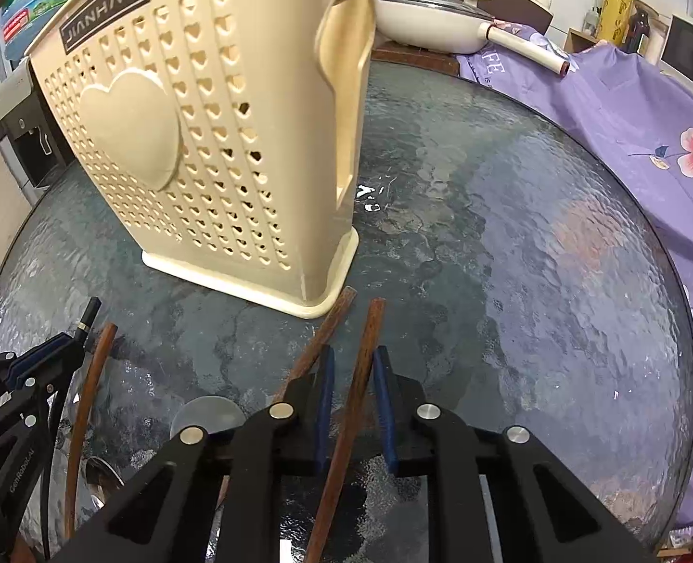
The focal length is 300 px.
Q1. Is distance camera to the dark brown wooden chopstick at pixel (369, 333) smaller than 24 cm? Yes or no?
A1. yes

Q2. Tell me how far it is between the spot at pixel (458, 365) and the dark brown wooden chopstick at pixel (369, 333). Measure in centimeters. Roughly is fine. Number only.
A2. 5

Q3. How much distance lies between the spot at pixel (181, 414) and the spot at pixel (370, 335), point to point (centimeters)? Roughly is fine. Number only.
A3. 10

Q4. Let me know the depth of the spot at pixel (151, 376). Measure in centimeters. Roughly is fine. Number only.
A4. 12

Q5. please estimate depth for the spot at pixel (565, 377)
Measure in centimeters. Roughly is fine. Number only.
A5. 12

